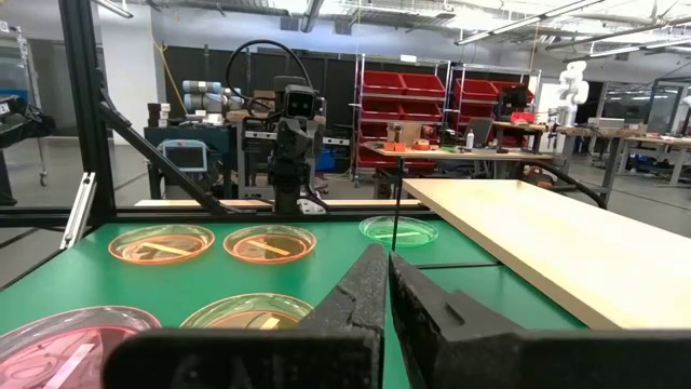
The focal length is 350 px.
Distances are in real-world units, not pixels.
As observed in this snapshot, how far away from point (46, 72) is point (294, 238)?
4872 mm

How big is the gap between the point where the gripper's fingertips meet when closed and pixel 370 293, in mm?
38

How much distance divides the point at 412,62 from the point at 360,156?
124.8cm

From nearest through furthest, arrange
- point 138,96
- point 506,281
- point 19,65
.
point 506,281, point 19,65, point 138,96

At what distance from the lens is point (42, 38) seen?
3.850 meters

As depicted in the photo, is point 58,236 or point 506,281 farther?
point 58,236

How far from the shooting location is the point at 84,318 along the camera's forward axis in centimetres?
36.7

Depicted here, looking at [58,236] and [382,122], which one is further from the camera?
[382,122]

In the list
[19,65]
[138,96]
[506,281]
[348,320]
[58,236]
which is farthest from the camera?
[138,96]

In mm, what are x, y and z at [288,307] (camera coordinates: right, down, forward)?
(-69, 134, 417)

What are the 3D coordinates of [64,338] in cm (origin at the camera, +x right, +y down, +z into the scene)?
(-27.7, 14.0, 33.8)

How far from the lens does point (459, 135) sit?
144.27 inches

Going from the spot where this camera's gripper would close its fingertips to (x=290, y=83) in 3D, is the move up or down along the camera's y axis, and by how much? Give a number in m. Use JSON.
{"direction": "up", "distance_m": 0.221}

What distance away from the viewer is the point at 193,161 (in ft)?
7.849

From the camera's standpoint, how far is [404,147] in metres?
3.022

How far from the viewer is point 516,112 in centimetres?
372.2

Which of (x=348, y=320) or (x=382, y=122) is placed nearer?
(x=348, y=320)

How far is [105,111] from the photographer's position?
60.7 centimetres

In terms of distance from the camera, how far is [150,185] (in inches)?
101.45

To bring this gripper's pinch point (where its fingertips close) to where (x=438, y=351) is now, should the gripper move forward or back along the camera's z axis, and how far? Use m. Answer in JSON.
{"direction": "back", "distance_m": 0.050}

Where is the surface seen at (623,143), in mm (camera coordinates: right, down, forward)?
(2709, -515, 3378)

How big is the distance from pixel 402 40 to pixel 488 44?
1.282m

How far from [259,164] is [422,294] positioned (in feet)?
10.039

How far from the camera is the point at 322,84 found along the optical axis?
3775 mm

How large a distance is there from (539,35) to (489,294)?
5.677 meters

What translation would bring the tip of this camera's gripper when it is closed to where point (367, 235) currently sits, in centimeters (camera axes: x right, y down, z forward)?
(2.8, 5.4, 54.2)

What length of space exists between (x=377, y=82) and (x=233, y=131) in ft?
5.644
